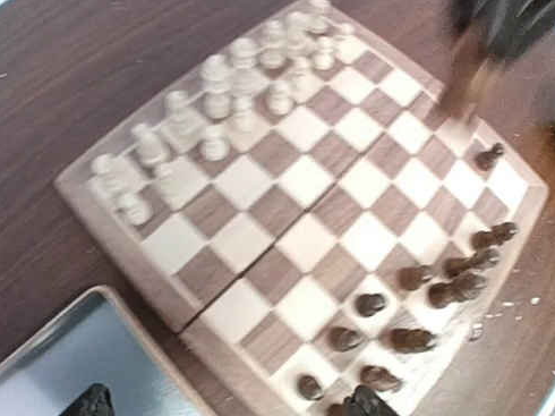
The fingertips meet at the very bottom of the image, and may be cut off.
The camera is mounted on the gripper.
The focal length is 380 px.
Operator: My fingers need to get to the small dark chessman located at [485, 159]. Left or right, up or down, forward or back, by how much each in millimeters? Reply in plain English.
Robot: The move that takes the tool tip to the small dark chessman located at [485, 159], in its own frame, is 197 mm right, 20 mm up and 178 mm forward.
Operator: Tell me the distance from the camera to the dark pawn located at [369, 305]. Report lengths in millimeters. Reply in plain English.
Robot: Along the camera's viewing axis, the dark pawn located at [369, 305] is 204 mm out.
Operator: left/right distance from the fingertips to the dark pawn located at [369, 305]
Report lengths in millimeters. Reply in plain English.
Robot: For the fingers to line up with the dark pawn located at [369, 305], the hand should shift 81 mm right.
